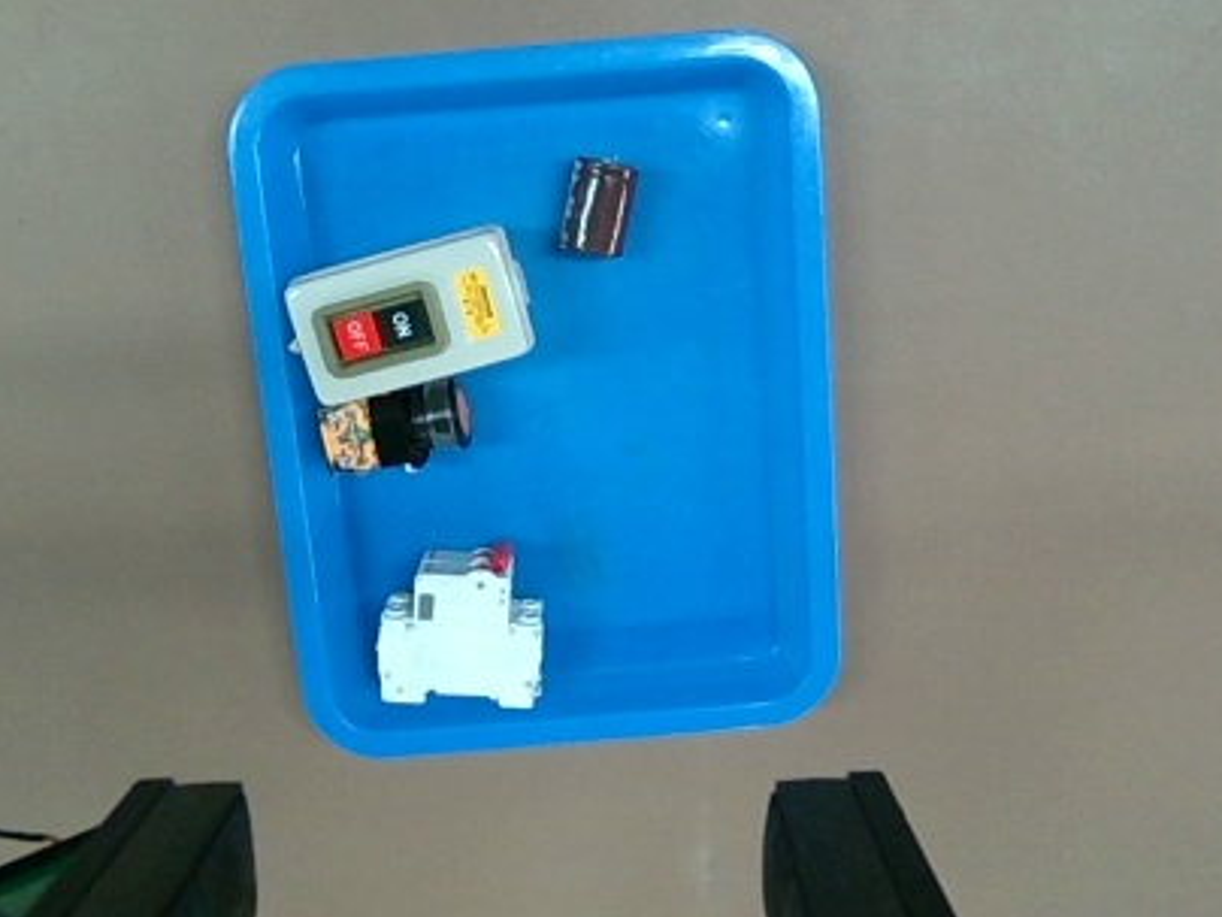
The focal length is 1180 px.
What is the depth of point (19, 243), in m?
0.551
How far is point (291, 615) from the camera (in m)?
0.593
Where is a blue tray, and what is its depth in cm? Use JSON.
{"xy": [651, 461], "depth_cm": 58.0}
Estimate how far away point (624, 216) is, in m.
0.534
